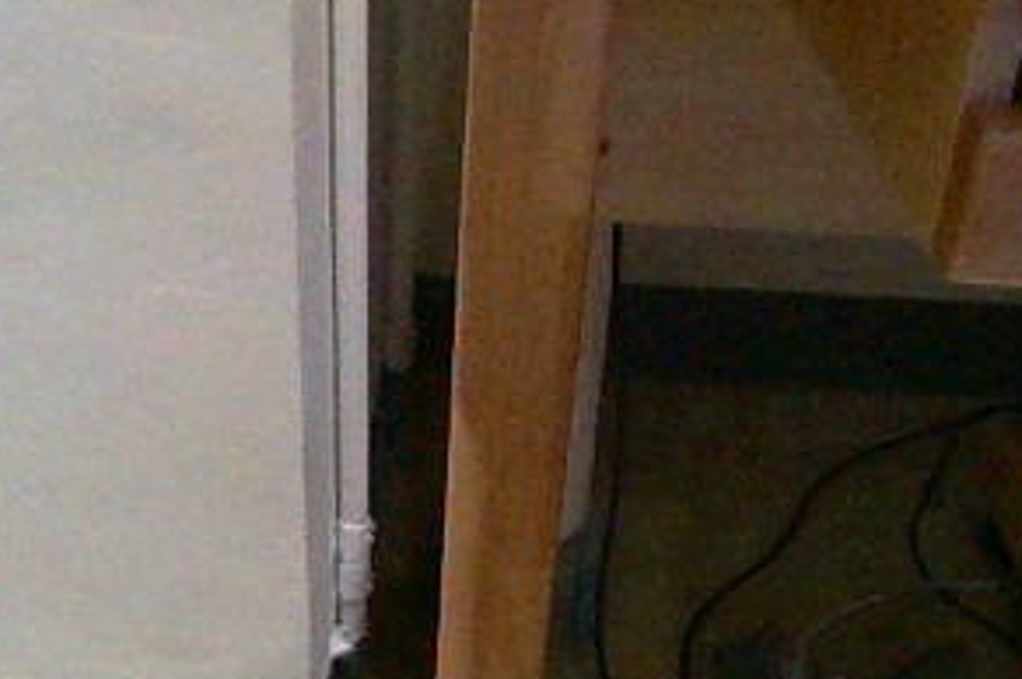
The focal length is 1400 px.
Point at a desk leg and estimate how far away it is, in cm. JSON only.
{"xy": [544, 19], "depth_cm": 37.1}
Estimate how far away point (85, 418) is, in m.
0.804
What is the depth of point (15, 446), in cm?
81.6
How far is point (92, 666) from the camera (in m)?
0.908
